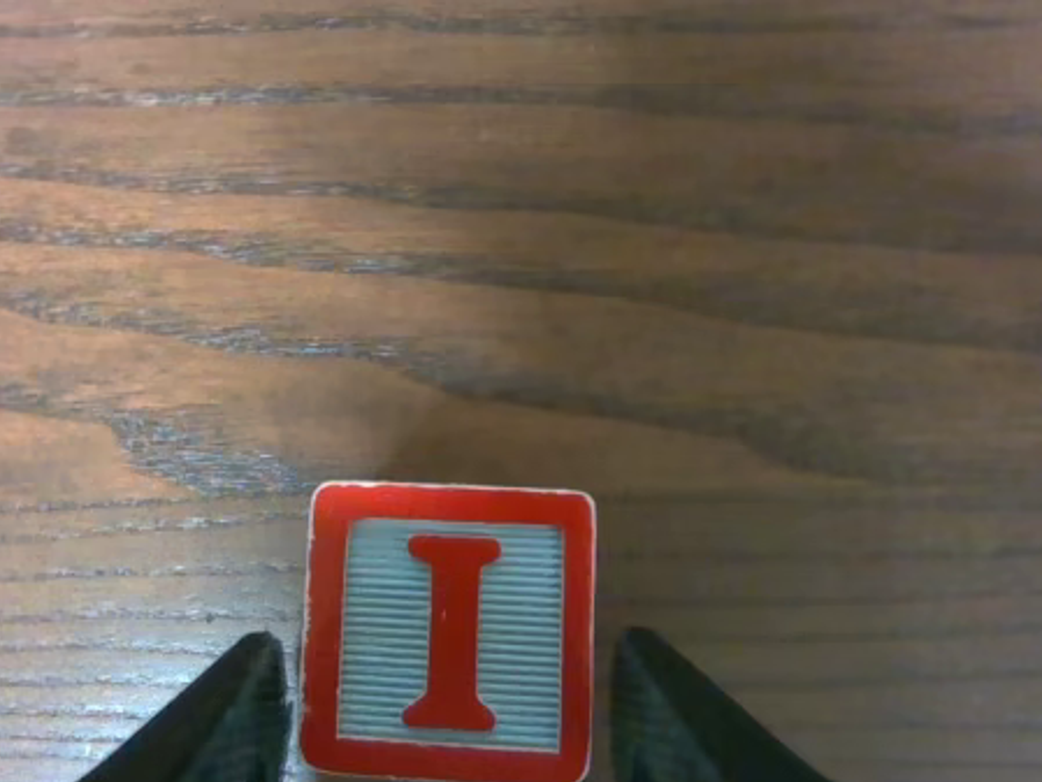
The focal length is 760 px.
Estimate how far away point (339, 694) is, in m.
0.077
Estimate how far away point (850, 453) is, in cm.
10.5
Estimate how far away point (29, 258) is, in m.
0.119
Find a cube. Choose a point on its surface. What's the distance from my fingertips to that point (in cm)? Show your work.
Where the fingertips would meet: at (436, 690), depth ≈ 9.5 cm
Cube: at (449, 634), depth ≈ 7.7 cm
Ahead = object depth - fingertip depth = 7.7 - 9.5 = -1.8 cm
Right of the fingertips ≈ 0.1 cm
Down from the fingertips ≈ -1.2 cm
Distance = √(ahead² + right² + down²) = √((-1.8)² + 0.1² + (-1.2)²) = 2.2 cm
